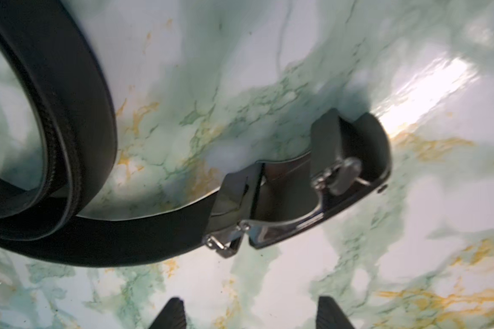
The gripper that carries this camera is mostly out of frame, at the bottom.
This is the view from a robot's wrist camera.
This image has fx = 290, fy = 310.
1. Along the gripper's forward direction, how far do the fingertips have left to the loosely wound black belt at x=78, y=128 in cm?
5.6 centimeters
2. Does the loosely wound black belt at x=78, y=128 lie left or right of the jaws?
left
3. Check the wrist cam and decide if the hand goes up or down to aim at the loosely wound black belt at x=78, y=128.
up
